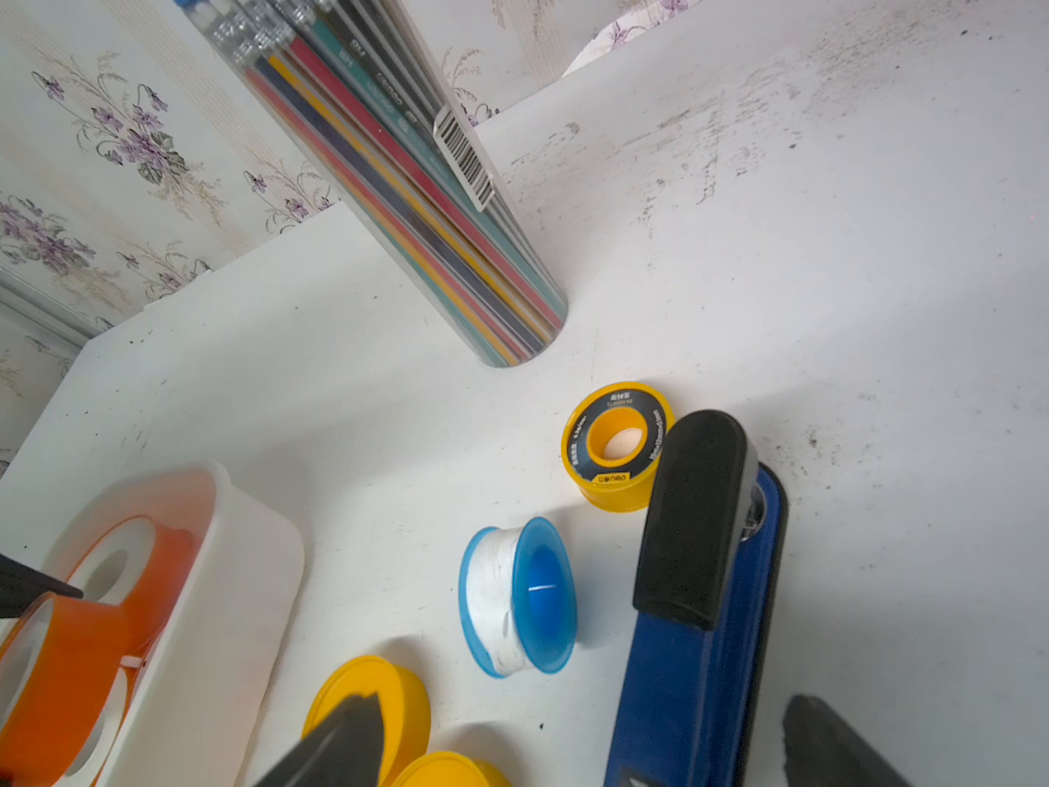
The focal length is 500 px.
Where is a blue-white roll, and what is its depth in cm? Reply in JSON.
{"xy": [514, 576], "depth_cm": 17.3}
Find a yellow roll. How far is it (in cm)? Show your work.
Location: (612, 478)
Edges: (594, 504), (631, 383)
Apparent size = √((631 - 594)² + (504 - 383)²) = 127 px
Actual size ≈ 5.6 cm
Depth = focal length × actual size / apparent size = 500 × 5.6 / 127 = 22.0 cm
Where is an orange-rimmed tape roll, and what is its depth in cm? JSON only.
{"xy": [42, 690], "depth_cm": 18.8}
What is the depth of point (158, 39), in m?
0.477
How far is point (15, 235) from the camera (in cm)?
62.4
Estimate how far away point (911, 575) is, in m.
0.169
